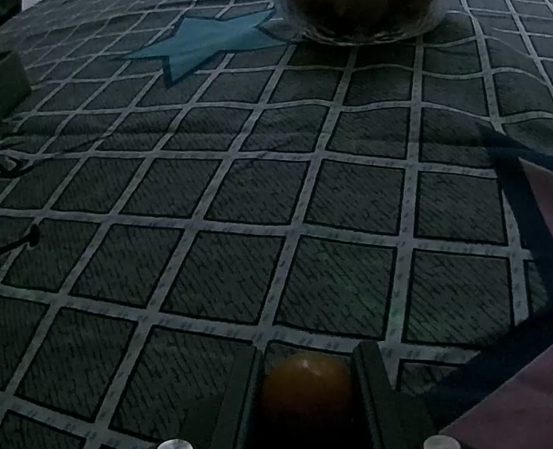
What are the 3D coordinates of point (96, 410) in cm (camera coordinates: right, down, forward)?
(-5.5, 5.5, 12.7)

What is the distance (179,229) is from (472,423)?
0.403ft

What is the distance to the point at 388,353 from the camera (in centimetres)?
12.9

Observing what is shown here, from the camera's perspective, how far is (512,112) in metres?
0.203

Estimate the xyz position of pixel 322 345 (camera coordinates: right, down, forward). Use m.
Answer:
(0.013, 0.035, 0.134)

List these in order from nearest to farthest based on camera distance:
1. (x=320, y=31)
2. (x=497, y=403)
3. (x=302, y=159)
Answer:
(x=497, y=403) → (x=302, y=159) → (x=320, y=31)

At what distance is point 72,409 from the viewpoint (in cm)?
12.8

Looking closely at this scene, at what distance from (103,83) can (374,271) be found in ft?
0.755

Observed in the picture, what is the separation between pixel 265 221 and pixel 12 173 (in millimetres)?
152

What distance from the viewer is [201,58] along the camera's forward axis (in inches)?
11.32

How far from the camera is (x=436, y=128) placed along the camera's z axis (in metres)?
0.199

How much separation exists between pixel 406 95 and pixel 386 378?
0.527 feet

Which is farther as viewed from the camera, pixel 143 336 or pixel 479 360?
pixel 143 336

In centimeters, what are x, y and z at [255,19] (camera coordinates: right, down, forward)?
(-1.7, -15.5, 33.5)

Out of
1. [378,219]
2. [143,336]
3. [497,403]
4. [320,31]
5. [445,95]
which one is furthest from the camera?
[320,31]

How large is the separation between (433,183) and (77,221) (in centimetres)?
14.7

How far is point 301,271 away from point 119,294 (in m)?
0.064

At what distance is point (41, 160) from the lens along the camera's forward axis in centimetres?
23.2

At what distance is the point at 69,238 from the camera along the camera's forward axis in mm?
184

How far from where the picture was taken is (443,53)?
0.261 meters

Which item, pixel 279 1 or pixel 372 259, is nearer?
pixel 372 259

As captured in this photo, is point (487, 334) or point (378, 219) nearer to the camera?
point (487, 334)

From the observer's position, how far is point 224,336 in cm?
14.1
